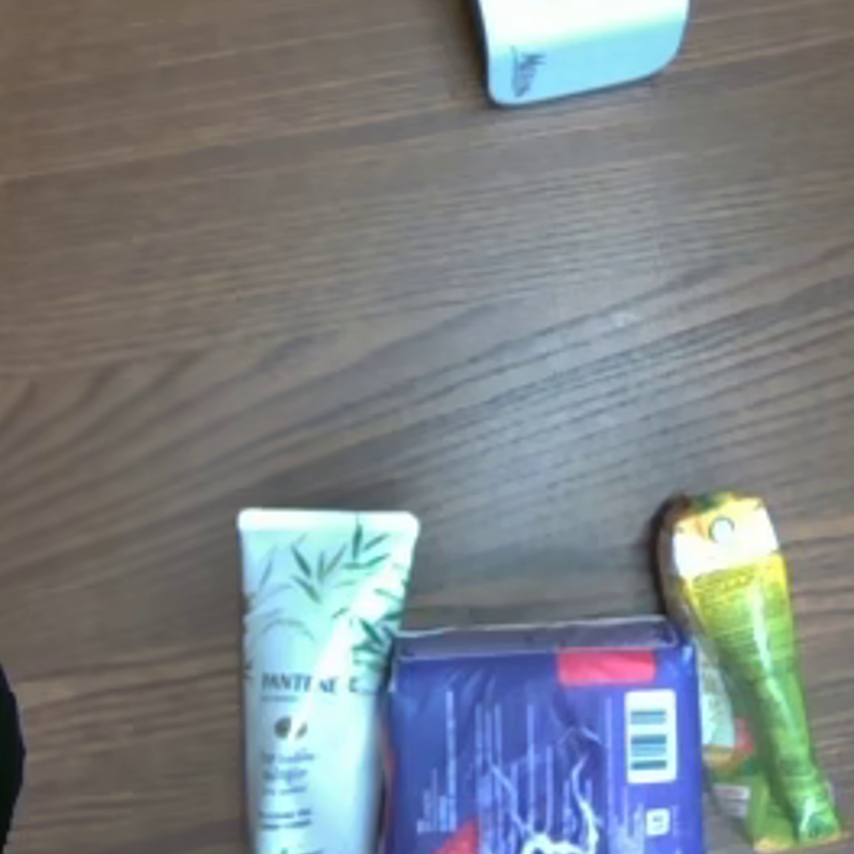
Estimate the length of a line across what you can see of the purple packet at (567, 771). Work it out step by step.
Actual size ≈ 11.4 cm
Opposite edges: (396, 771), (700, 771)
Size in the image = 700 - 396 = 304 px
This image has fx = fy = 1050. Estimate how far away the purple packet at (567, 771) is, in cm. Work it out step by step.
Depth = focal length * actual size / size in the image = 1050 * 11.4 / 304 = 39.4 cm
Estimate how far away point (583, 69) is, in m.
0.47
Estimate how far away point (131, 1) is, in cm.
48.1
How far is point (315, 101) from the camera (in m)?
0.48
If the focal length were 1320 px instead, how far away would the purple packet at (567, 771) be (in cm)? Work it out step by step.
Depth = focal length * actual size / size in the image = 1320 * 11.4 / 304 = 49.5 cm
